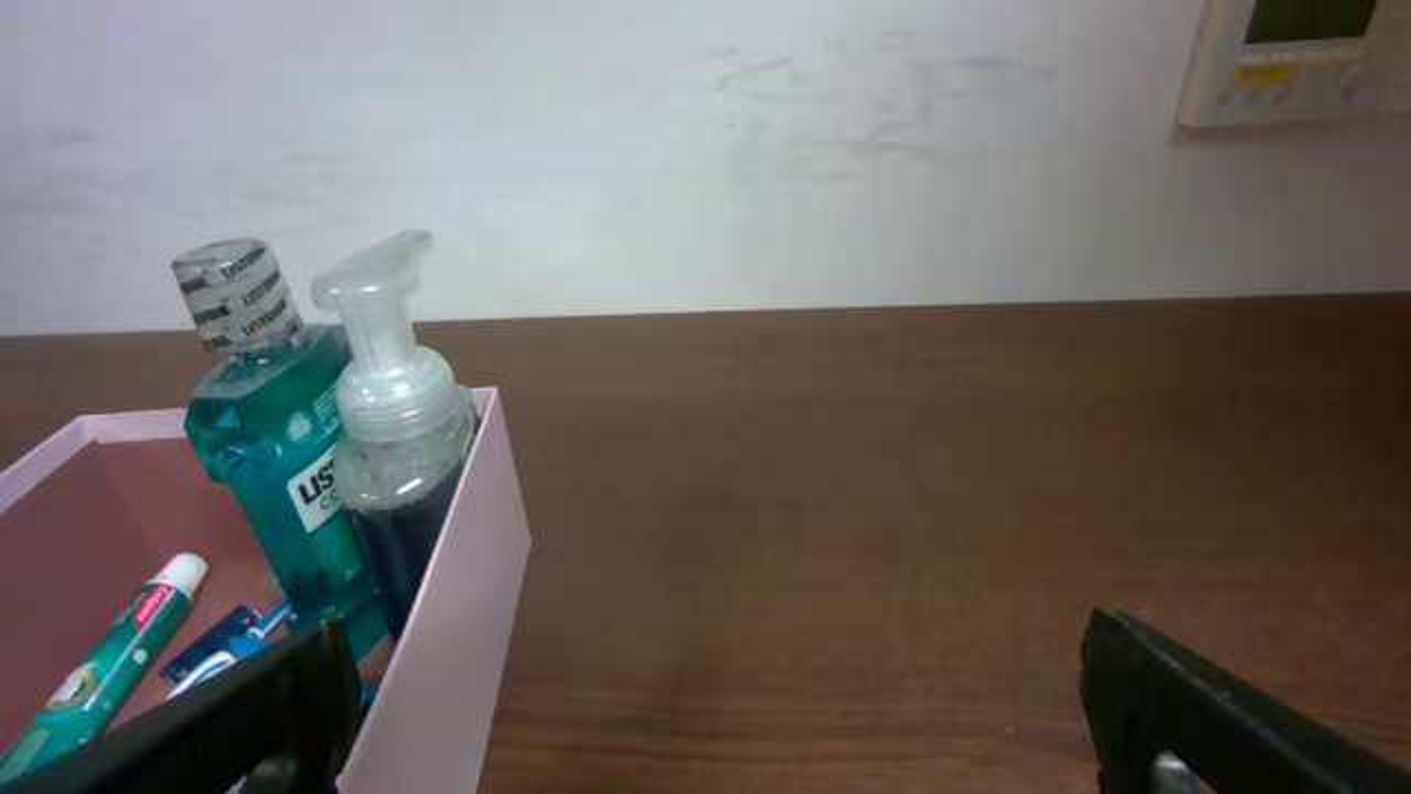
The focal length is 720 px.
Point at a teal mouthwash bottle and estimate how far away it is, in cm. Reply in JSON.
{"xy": [252, 451], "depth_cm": 24.8}
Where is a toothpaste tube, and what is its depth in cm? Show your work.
Position in the image: (111, 649)
Endpoints: (85, 657), (128, 693)
Span in the image = sqrt((128 - 85)^2 + (693 - 657)^2) = 56 px
Actual span: about 2.3 cm
Depth = focal length * actual span / span in the image = 720 * 2.3 / 56 = 29.6 cm
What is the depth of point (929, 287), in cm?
60.9
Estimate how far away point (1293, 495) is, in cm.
37.7
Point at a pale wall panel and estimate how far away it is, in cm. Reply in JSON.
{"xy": [1304, 54], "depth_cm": 49.5}
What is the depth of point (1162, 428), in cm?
43.6
